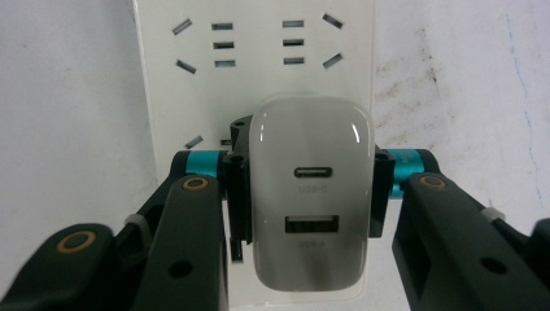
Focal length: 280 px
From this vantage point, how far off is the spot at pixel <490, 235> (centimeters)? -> about 5.3 cm
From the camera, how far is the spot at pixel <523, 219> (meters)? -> about 0.153 m
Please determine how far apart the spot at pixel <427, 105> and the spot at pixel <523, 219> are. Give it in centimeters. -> about 8.6 cm
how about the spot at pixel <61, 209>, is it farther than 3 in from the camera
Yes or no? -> yes
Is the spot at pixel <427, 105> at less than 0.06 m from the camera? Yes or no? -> no
